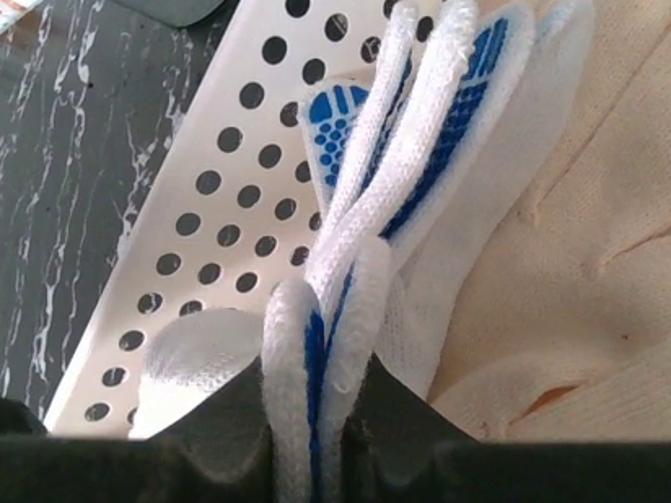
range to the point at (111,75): 440 mm.
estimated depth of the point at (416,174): 114 mm.
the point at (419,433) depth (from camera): 81 mm.
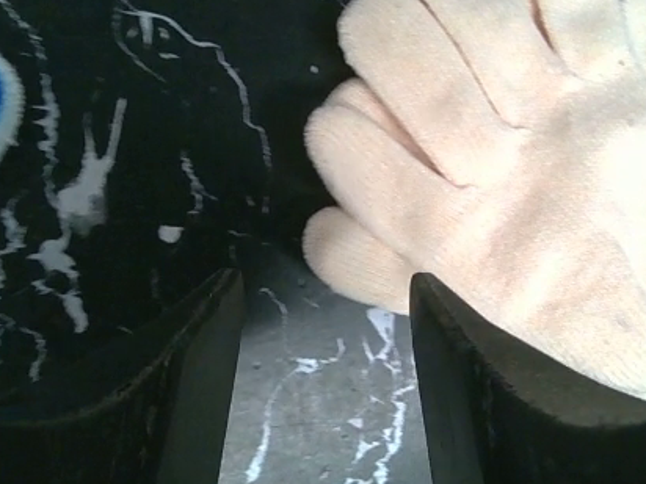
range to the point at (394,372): 199 mm.
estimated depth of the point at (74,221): 167 mm.
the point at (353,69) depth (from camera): 185 mm.
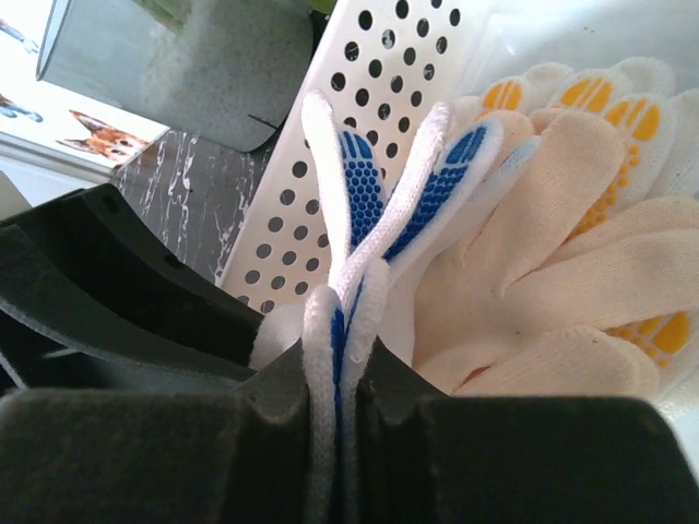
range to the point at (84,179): 809 mm.
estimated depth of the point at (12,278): 115 mm.
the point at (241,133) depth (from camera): 368 mm.
